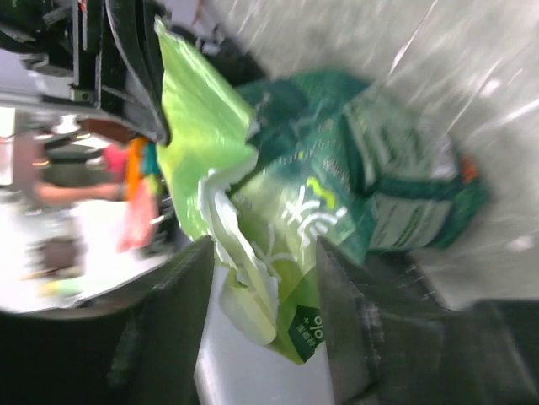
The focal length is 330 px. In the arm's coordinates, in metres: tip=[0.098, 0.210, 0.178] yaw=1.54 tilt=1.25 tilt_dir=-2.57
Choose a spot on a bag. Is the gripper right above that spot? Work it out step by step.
Bag: pixel (274, 164)
Where the gripper would land: (474, 229)
Gap right in the image ≈ -0.037 m
Gap up in the image ≈ 0.041 m
Image right, in the arm's axes = (cos(yaw), sin(yaw)) = (cos(1.54), sin(1.54)) = (0.031, 1.000)
Image up, in the arm's axes = (-sin(yaw), cos(yaw)) = (-1.000, 0.031)
Move = gap right * image right + gap up * image up = -0.037 * (0.031, 1.000) + 0.041 * (-1.000, 0.031) = (-0.042, -0.036) m
Goal = tip + move = (0.098, 0.210) + (-0.042, -0.036) = (0.056, 0.174) m
Distance to move = sqrt((-0.042)^2 + (-0.036)^2) = 0.055 m
Lined up (within 0.02 m)? 0.055 >= 0.02, so no
